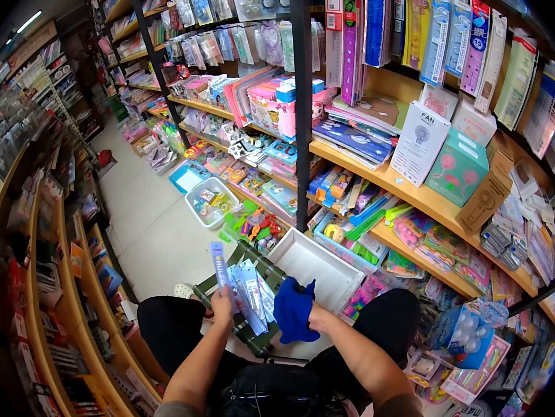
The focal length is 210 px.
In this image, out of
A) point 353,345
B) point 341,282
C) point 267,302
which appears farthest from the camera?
point 341,282

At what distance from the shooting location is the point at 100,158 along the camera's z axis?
65.77 inches

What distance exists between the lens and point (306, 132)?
0.525m

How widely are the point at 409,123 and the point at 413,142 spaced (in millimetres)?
43

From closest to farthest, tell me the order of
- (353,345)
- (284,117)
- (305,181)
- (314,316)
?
1. (353,345)
2. (314,316)
3. (284,117)
4. (305,181)

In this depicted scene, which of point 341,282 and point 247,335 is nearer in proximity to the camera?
point 247,335

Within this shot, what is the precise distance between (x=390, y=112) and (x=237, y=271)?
2.134ft

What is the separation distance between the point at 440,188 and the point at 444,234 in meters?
0.189

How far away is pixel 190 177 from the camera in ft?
4.443

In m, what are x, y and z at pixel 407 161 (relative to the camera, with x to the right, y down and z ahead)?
(0.312, -0.112, 0.434)

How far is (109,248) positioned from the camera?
1045mm

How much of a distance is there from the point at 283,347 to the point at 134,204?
1327 millimetres

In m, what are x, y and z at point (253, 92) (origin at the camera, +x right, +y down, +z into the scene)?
(-0.067, -0.334, 0.547)

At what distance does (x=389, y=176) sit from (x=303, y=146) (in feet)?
0.784

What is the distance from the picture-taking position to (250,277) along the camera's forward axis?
0.632m

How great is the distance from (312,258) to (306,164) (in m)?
0.521

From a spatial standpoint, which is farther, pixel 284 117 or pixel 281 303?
pixel 284 117

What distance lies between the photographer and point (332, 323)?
1.309 feet

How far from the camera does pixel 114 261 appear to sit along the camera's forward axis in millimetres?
973

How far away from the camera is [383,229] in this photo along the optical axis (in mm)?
620

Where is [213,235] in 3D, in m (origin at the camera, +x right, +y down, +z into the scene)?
(-0.339, 0.143, 1.092)

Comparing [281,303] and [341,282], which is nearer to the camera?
[281,303]

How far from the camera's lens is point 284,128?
53.6cm
